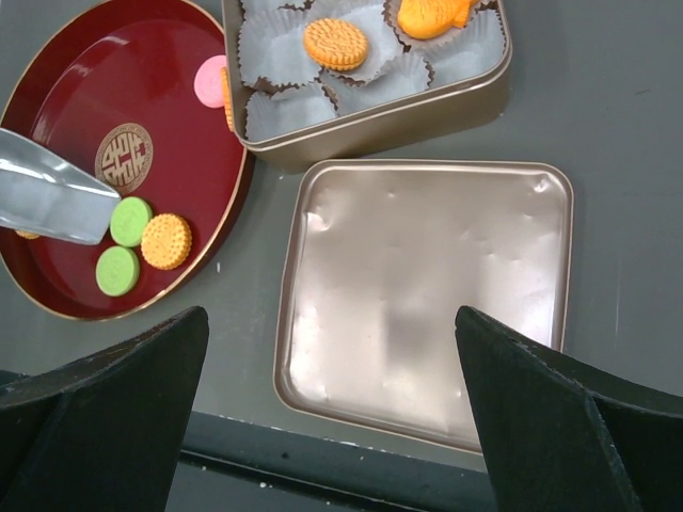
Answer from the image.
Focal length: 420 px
Which is further into the scene, the surface at 72,325 or the lid at 427,277?
Answer: the surface at 72,325
how far the surface at 556,254 from the lid at 427,277
Answer: 8.3 cm
For my depth test, please say which of the tin at 374,120 and the surface at 143,21 is the farther object.
Answer: the surface at 143,21
Please tell me the depth of the surface at 556,254 as seen from the camera.
Answer: 26.3 cm
How much is the distance from the surface at 72,325 to the tin at 374,120?
Answer: 34.0 cm
